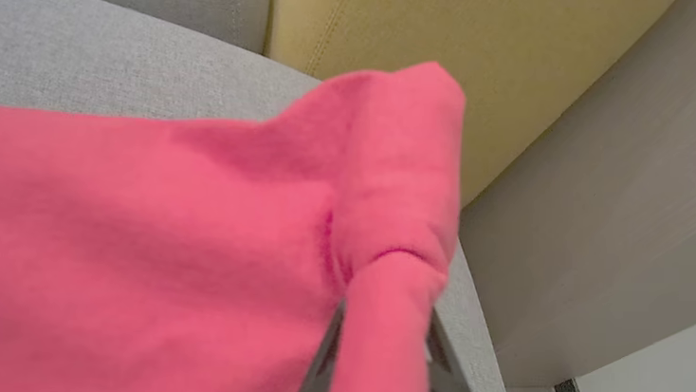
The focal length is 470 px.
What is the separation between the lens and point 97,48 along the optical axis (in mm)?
280

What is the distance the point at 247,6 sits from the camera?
1.638ft

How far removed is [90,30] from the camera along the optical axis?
0.29 metres

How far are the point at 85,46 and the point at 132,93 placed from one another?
0.134ft

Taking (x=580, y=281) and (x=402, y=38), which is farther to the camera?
(x=580, y=281)

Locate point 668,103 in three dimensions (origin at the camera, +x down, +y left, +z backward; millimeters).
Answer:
(-88, -304, -437)

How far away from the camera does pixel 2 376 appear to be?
0.401 feet

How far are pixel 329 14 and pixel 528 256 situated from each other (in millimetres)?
356

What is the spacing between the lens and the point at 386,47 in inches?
17.28

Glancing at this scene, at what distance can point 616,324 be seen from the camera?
57.1 centimetres

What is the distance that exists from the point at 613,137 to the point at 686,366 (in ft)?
1.34

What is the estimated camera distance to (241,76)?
34.0 cm

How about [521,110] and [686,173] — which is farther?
[521,110]

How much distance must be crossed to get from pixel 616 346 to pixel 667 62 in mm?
424

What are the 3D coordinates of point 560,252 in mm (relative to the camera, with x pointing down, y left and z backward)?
(65, -246, -523)

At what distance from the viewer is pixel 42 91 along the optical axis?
9.23 inches

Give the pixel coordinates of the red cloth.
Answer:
(56, 284)
